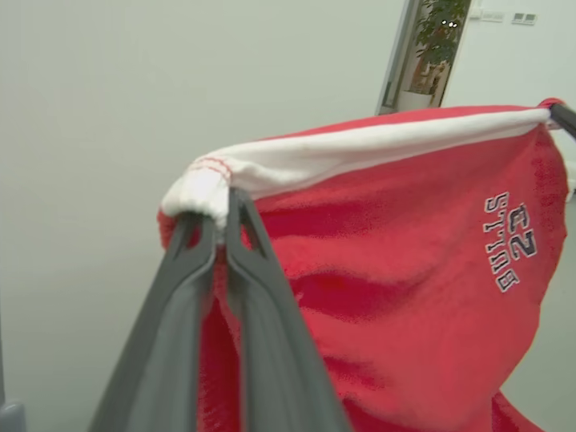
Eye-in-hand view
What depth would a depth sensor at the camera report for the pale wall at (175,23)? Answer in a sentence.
From the look of it, the pale wall at (175,23) is 52 cm from the camera.
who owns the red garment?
can't tell from the photo
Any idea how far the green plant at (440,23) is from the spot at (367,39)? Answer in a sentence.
distance from the green plant at (440,23) to the spot at (367,39) is roughly 379 cm
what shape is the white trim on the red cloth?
a long, narrow strip
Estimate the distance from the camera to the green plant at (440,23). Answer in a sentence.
Relative to the camera, the green plant at (440,23) sits at a depth of 416 cm.
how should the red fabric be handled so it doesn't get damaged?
grip it gently, don't yank it
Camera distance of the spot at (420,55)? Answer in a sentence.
From the viewpoint of this photo, the spot at (420,55) is 445 cm away.
